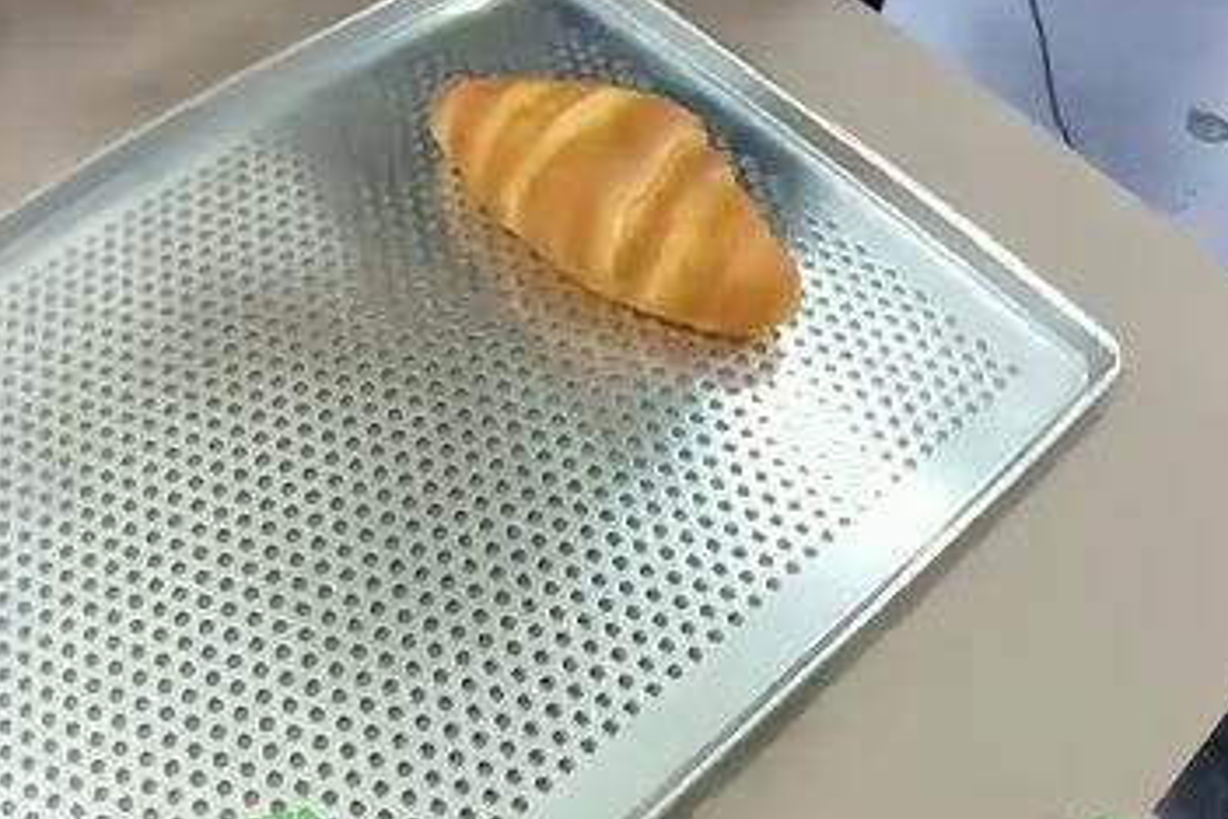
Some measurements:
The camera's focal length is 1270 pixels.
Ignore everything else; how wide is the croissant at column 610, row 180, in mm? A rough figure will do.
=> Close to 65 millimetres.
